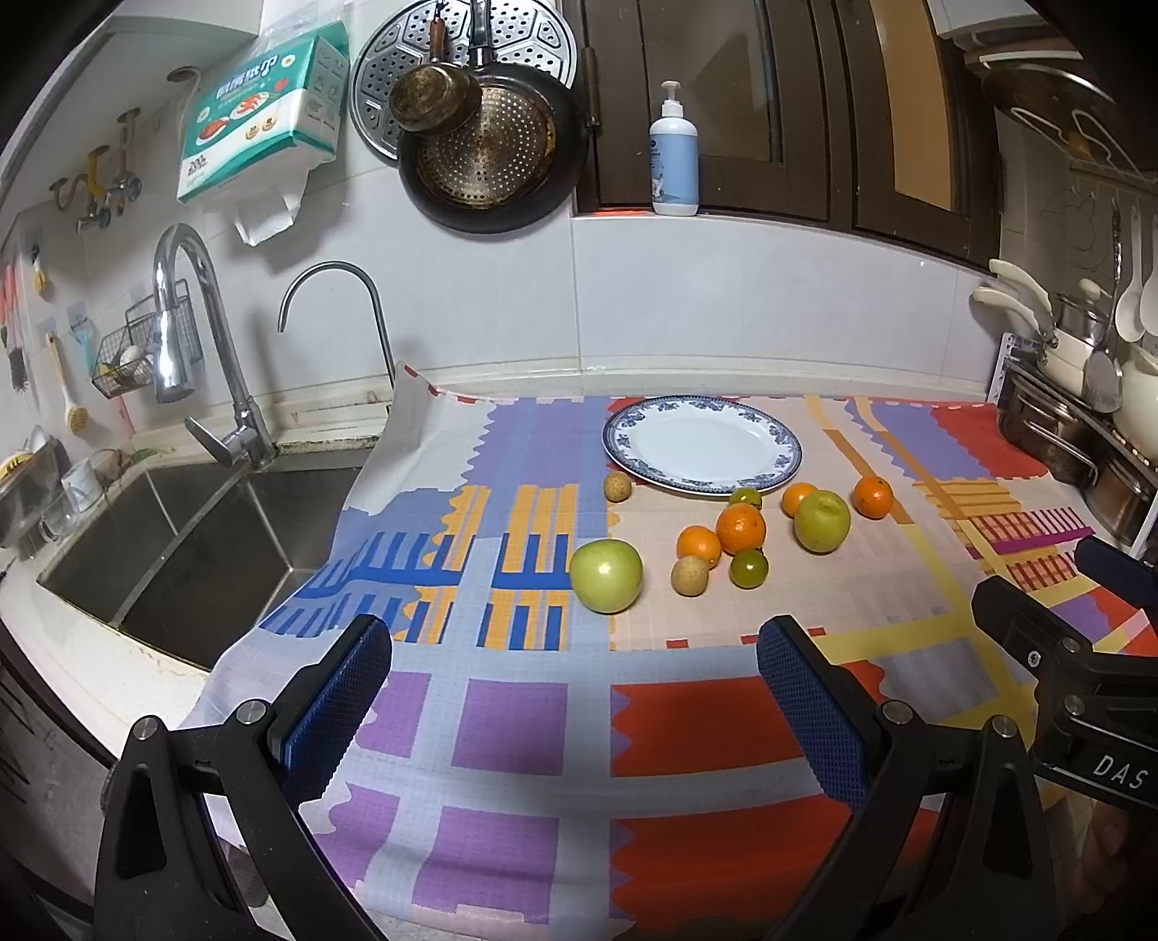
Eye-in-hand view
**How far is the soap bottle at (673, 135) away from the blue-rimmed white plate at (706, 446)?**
About 382 mm.

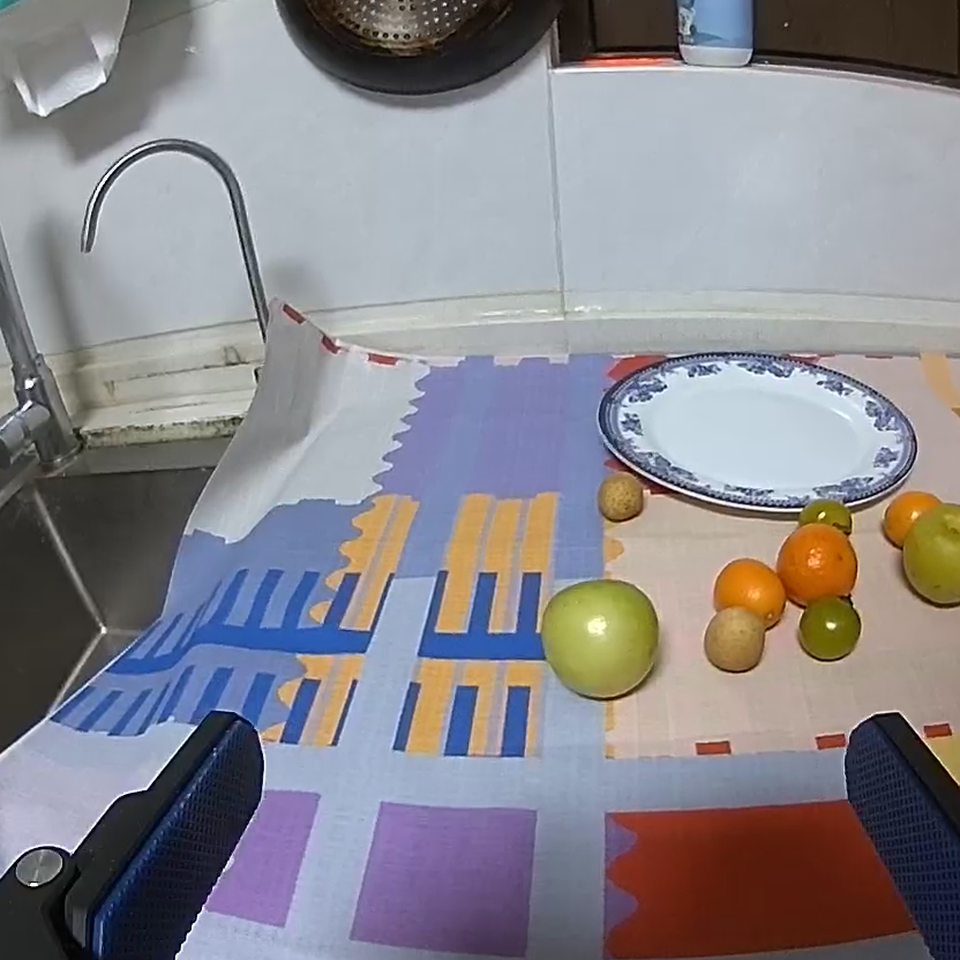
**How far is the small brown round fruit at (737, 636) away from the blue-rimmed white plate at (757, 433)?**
About 220 mm.

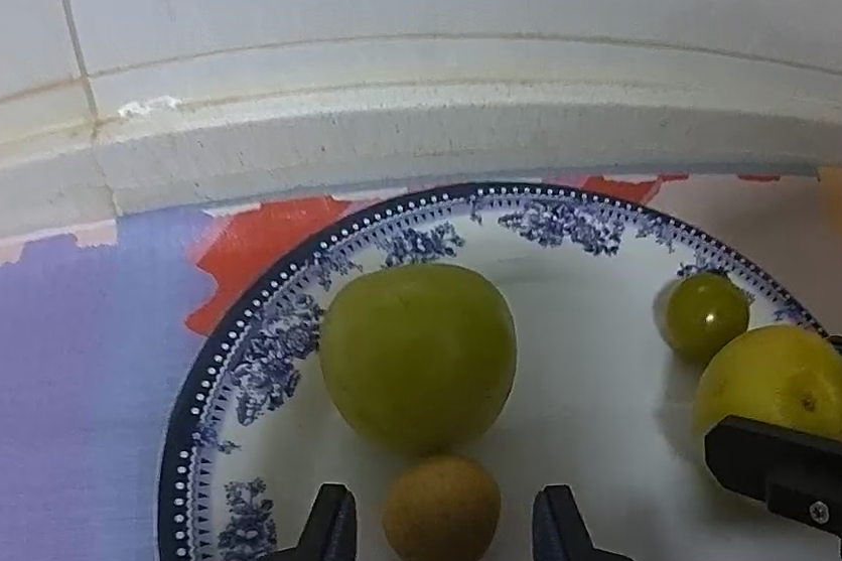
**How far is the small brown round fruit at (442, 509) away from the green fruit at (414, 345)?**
About 36 mm.

